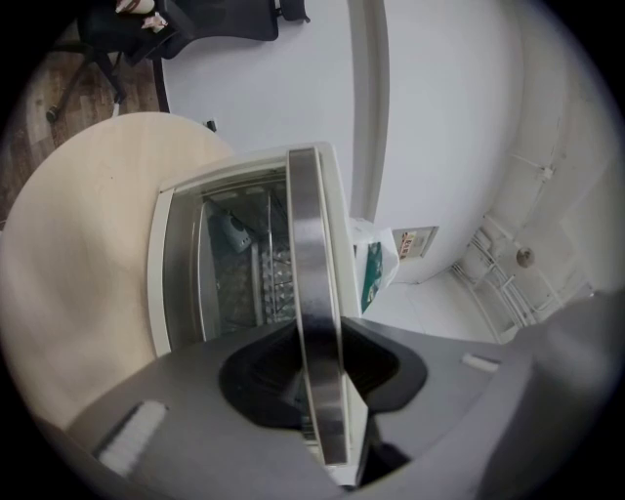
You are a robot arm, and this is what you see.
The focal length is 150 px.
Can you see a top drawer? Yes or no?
No.

How far away does the spot at (387, 257) sit from the point where this was shot in centimetres? Number only.
24.0

At which pixel can you see a silver door handle, and how far away, in centimetres?
(311, 284), 8.8 cm

